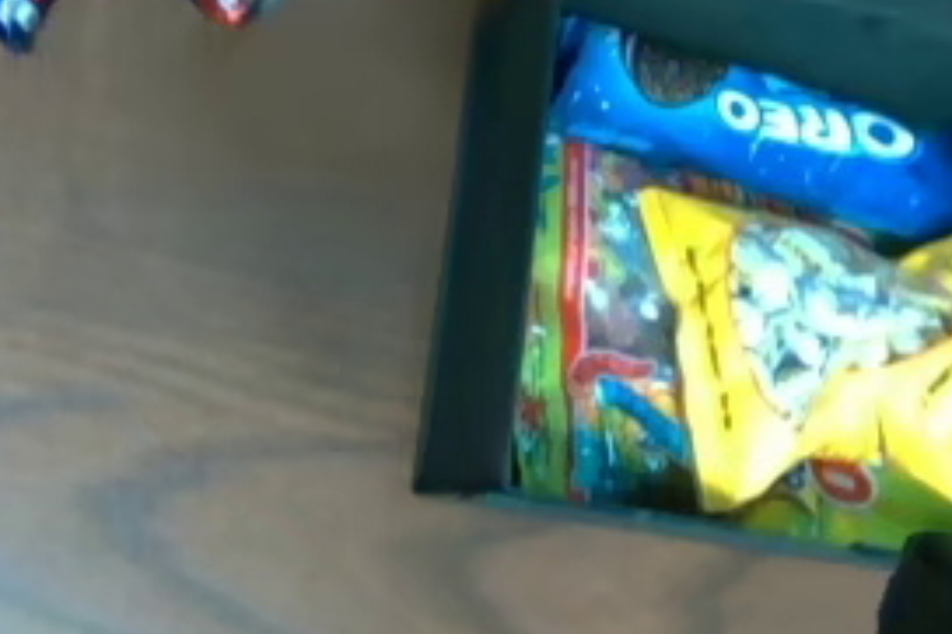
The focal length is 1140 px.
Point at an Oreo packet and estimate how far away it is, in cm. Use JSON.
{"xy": [677, 110], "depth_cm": 40.1}
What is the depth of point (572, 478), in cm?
36.7
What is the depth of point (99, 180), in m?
0.398
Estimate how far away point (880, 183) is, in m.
0.419
